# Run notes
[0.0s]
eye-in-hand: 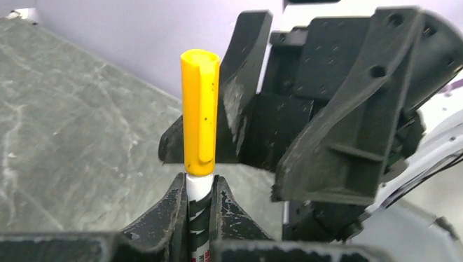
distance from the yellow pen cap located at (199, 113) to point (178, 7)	64.0 centimetres
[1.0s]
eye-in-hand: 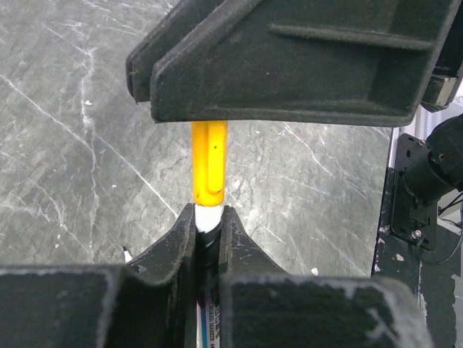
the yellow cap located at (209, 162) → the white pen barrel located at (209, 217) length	2.3 centimetres
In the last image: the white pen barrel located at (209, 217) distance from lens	10.9 centimetres
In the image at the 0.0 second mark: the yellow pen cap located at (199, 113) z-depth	9.6 centimetres
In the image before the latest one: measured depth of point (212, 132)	10.2 centimetres
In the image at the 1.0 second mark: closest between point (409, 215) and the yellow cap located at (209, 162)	the yellow cap located at (209, 162)
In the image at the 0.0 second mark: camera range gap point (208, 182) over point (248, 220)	2.5 centimetres
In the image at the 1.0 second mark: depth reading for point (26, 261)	32.7 centimetres
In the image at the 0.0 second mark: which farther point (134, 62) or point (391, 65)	point (134, 62)
